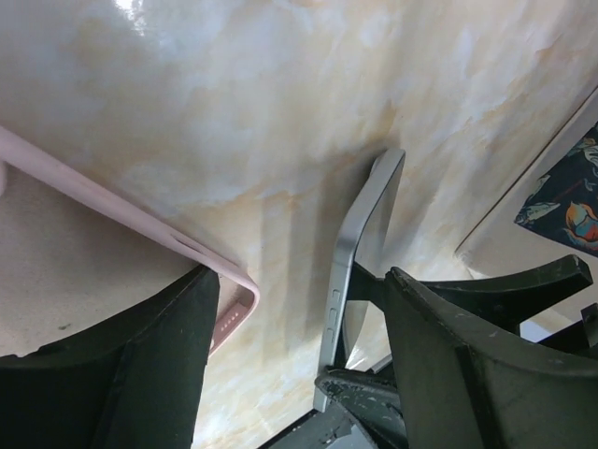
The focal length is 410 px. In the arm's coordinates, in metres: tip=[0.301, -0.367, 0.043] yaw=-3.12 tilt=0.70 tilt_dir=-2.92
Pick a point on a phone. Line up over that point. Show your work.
Phone: pixel (368, 210)
Spot straight below the gripper: (254, 237)
Error right in the picture ≈ 0.030 m
Error up in the picture ≈ 0.017 m
Picture right, in the arm's axes = (cos(yaw), sin(yaw)) = (cos(-3.12), sin(-3.12)) = (-1.000, -0.022)
Picture up, in the arm's axes = (-sin(yaw), cos(yaw)) = (0.022, -1.000)
Move = error right × picture right + error up × picture up = 0.030 × (-1.000, -0.022) + 0.017 × (0.022, -1.000) = (-0.030, -0.018) m
Target = tip + move = (0.301, -0.367) + (-0.030, -0.018) = (0.271, -0.385) m
Distance to move = √((-0.030)² + (-0.018)²) = 0.035 m
Lined up before moving (within 0.02 m)? 0.035 ≥ 0.02, so no
